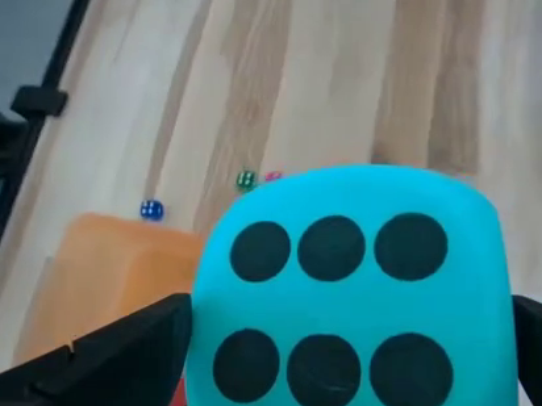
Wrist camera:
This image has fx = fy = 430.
Query: In terms of the image's left and right, which way does the purple die @ column 151, row 205 go to reach the teal die @ column 353, row 379?
Result: right
Query: i need to know: does the teal die @ column 353, row 379 go farther from the camera or closer to the camera when it's moved to the purple die @ column 151, row 205?
Result: farther
